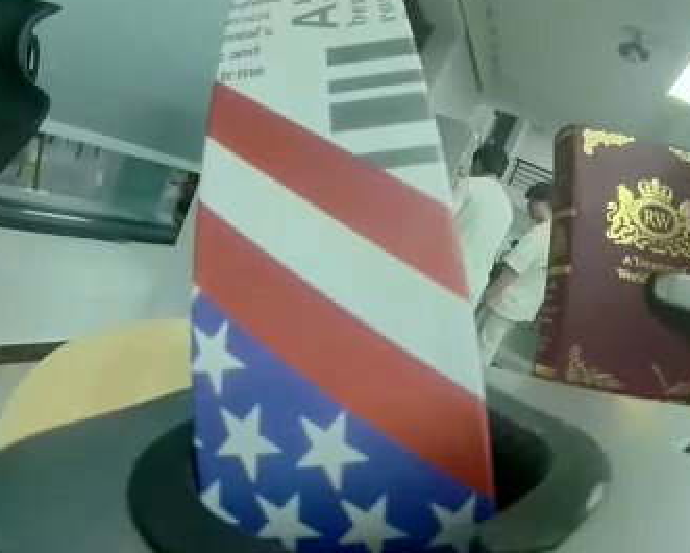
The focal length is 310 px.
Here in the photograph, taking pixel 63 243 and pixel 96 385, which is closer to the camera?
pixel 96 385

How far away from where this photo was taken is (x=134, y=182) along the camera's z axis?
127.0 centimetres

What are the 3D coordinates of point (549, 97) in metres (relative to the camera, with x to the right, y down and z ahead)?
(2.080, -1.733, 2.495)

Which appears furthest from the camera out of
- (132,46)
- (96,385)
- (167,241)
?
(167,241)

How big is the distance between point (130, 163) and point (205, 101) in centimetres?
44.2

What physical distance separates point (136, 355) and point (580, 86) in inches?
133.15

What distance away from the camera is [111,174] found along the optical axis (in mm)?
1161

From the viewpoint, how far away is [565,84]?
2.151 m

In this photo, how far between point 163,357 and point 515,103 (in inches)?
144.08

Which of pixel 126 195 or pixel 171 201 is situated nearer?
pixel 126 195

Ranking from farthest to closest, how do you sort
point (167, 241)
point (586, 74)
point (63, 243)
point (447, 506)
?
point (586, 74) → point (167, 241) → point (63, 243) → point (447, 506)

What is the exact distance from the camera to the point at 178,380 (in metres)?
0.428

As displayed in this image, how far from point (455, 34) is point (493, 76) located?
3.422 feet

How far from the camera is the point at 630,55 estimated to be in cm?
107.0

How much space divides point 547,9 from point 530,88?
121.0 cm

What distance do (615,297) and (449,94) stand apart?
2.700m

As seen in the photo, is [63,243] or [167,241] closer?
[63,243]

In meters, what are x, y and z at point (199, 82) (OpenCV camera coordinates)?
(-0.647, -0.817, 1.134)

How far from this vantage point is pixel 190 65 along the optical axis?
3.478ft

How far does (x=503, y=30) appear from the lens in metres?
1.918

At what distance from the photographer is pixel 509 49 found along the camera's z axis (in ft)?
6.936

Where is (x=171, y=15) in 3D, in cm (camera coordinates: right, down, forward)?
(-68.3, -96.4, 86.5)

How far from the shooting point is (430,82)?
202.0 cm
